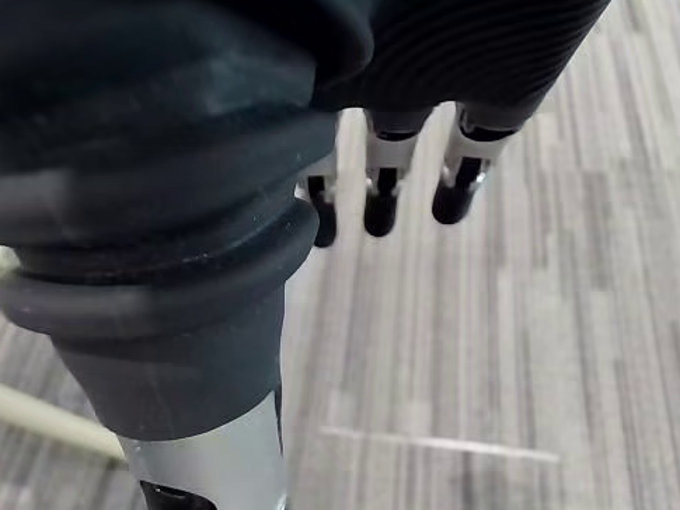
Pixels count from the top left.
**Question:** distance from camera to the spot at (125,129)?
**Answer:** About 2.5 in.

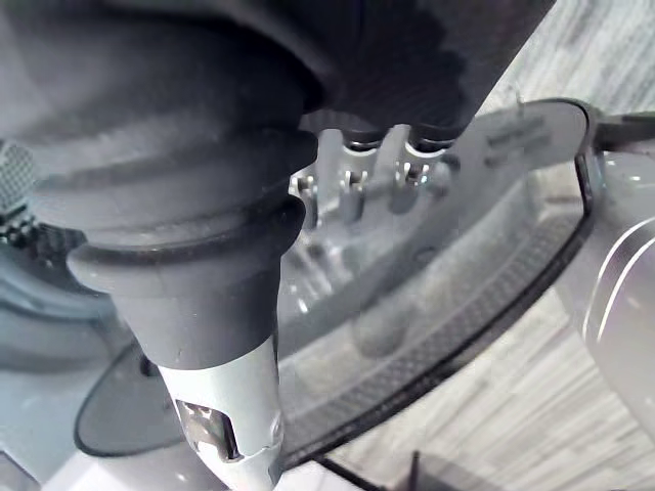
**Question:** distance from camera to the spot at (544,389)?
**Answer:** About 30.9 in.

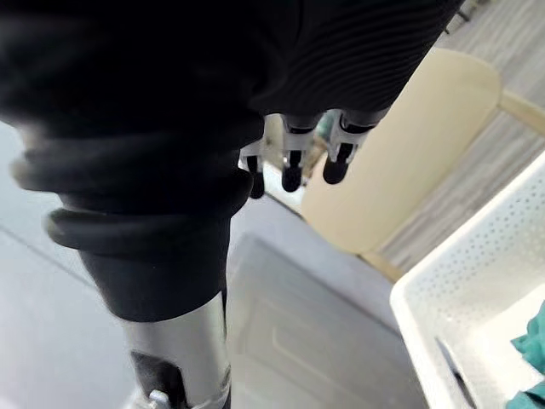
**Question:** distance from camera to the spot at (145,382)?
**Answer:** About 4.6 in.

